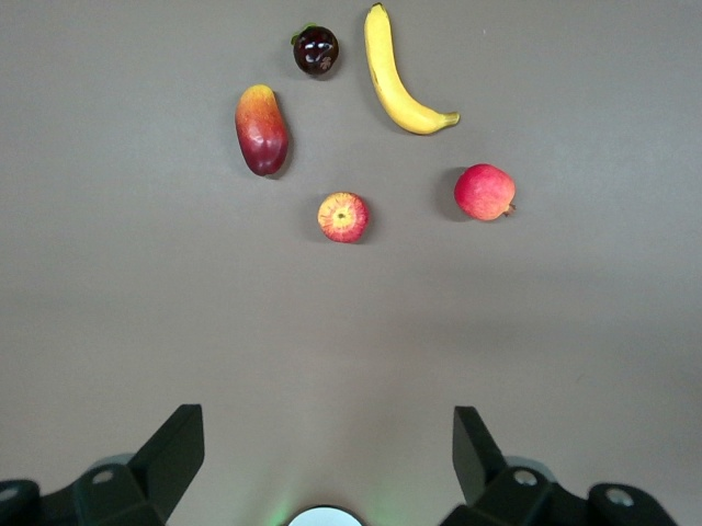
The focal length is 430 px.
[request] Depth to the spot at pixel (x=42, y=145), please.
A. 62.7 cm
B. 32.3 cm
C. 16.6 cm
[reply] A
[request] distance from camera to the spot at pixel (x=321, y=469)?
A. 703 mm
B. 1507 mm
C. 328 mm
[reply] A
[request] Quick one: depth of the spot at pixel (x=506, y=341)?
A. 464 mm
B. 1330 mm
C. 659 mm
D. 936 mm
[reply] C
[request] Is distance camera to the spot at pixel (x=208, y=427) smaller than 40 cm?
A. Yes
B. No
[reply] B
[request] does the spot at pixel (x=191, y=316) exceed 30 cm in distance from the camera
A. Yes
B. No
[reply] A
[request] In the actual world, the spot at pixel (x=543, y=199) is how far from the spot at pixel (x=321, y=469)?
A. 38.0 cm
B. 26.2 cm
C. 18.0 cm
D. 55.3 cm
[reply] D
